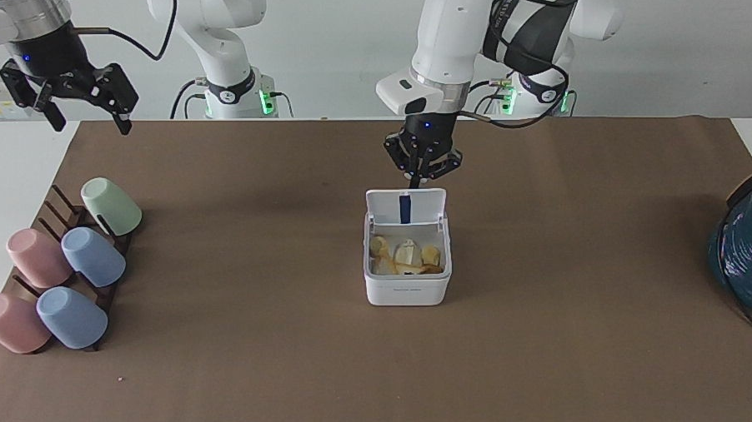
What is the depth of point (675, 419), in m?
0.845
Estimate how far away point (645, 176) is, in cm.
114.8
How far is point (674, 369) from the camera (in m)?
0.895
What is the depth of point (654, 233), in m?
1.059
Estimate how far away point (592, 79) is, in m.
1.994
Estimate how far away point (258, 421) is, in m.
0.830
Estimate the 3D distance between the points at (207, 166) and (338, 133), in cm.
30.8
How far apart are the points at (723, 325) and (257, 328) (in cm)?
85.8
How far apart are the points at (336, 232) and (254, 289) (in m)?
0.197
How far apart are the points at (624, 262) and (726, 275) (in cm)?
17.9
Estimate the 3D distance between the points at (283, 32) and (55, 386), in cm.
130.2
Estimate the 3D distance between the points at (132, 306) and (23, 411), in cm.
22.3
